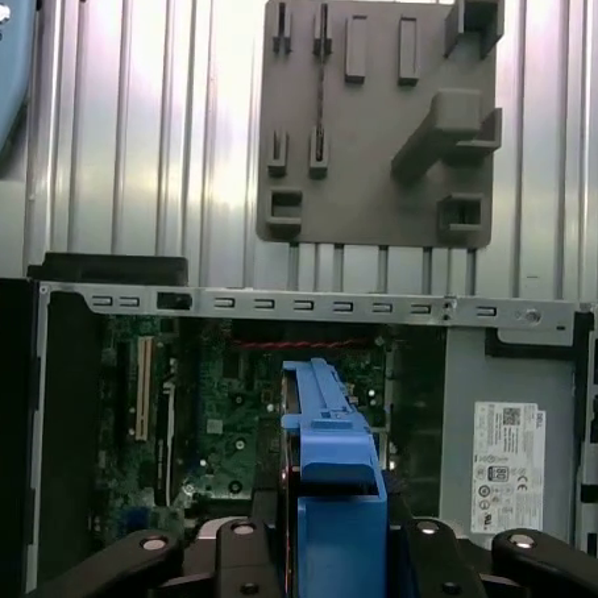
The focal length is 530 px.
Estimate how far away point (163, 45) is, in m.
0.47
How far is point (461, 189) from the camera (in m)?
0.46
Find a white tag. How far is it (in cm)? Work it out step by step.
Pixel: (510, 431)
Opposite edges: (473, 467), (543, 469)
Apparent size = √((543 − 473)² + (469 − 467)²) = 70 px
Real size ≈ 4.2 cm
Depth = focal length × real size / apparent size = 530 × 4.2 / 70 = 31.8 cm
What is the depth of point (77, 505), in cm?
39.4
